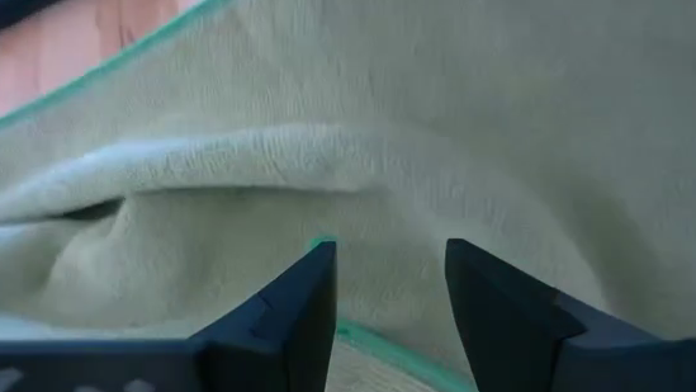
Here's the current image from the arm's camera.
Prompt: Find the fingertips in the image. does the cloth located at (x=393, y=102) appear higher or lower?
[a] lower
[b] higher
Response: b

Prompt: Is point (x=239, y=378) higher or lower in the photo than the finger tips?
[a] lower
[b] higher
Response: a

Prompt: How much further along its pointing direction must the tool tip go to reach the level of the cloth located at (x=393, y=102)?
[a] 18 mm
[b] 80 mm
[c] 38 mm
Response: b

